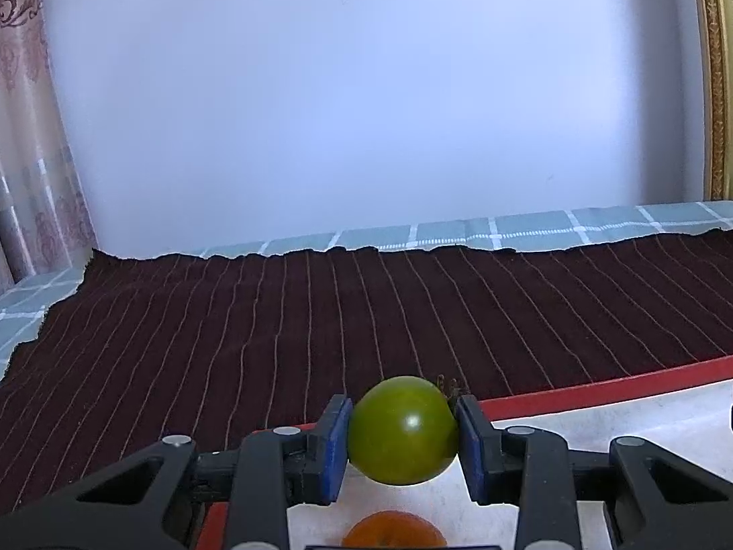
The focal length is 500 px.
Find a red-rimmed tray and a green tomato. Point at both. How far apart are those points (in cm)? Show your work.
Red-rimmed tray: at (595, 387), depth ~ 22.8 cm
Green tomato: at (402, 430), depth ~ 12.9 cm
Offset in the image plane ~ 9.4 cm
Depth offset = 22.8 - 12.9 = 9.9 cm
Total distance = sqrt(offset in the image plane**2 + depth offset**2) = sqrt(9.4**2 + 9.9**2) = 13.7 cm
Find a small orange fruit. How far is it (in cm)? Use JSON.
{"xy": [394, 531], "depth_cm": 17.3}
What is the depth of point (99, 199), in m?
0.957
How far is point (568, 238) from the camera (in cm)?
49.1
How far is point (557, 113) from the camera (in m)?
0.725
